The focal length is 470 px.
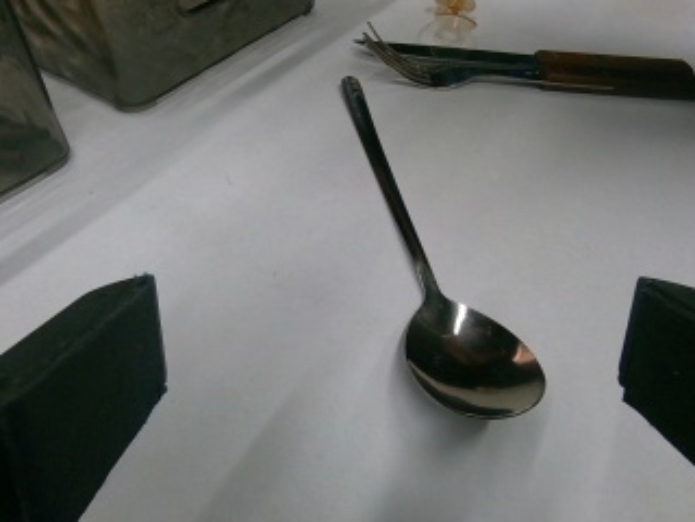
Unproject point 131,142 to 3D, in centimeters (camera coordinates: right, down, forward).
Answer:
(-9.0, -5.0, 19.5)

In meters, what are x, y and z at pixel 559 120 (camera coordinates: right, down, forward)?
(0.109, -0.072, 0.241)

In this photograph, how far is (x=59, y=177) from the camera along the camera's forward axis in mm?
179

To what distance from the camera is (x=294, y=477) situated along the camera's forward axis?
12.1cm

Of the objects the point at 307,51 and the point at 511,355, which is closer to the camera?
the point at 511,355

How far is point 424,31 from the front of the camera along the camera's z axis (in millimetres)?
288

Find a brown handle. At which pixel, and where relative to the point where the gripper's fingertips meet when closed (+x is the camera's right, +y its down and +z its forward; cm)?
(617, 72), offset (14.1, -11.2, 14.8)

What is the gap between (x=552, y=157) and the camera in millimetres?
220

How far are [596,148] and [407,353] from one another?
16.0 centimetres

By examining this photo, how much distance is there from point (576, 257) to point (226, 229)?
0.436 ft

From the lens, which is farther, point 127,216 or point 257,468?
point 127,216

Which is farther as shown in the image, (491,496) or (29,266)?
(29,266)

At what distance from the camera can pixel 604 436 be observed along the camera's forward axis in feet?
0.448

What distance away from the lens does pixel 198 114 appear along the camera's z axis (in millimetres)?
211

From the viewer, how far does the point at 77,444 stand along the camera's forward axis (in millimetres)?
65

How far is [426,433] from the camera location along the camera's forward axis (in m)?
0.131

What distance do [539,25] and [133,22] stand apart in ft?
0.855

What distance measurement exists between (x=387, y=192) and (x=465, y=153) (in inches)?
1.96
